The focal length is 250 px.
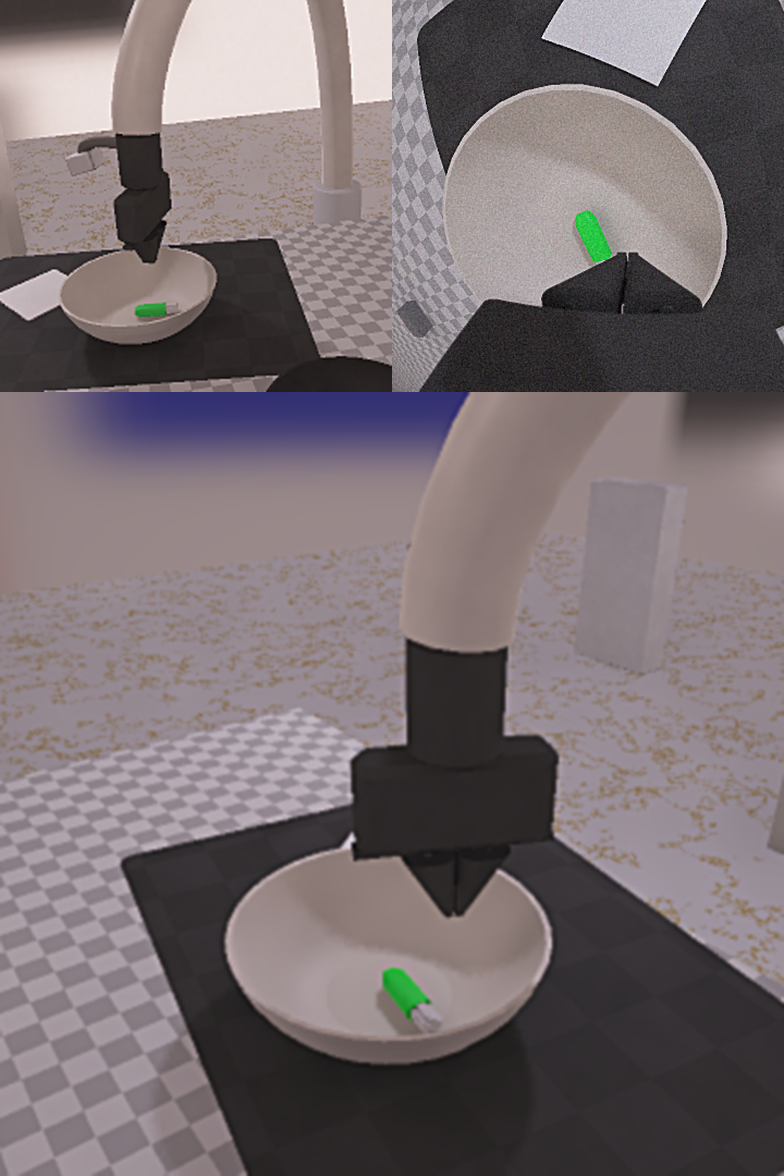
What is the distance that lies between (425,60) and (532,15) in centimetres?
12.6

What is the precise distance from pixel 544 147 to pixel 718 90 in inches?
5.18

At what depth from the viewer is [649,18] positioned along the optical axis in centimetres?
14.1

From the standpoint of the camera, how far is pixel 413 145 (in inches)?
8.48

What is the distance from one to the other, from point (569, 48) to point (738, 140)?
14.4 centimetres

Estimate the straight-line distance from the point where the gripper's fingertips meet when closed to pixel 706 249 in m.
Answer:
0.053

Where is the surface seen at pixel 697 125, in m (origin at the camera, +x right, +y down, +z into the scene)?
(0.076, -0.051, 0.157)

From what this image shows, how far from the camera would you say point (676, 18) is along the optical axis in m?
0.137

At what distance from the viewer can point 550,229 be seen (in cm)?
19.8

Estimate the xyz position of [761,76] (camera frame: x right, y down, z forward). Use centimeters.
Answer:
(12.5, -9.2, 13.5)

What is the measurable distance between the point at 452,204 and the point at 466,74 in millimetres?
113

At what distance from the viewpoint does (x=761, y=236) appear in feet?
0.548

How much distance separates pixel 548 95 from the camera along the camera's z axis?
124mm

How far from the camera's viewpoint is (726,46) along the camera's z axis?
0.136 meters

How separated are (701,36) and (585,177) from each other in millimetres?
137

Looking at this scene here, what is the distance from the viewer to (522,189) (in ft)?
0.623

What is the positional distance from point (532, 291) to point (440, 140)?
162 mm

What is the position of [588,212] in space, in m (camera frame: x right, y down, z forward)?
(0.000, 0.012, 0.178)

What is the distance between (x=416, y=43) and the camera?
0.187 m
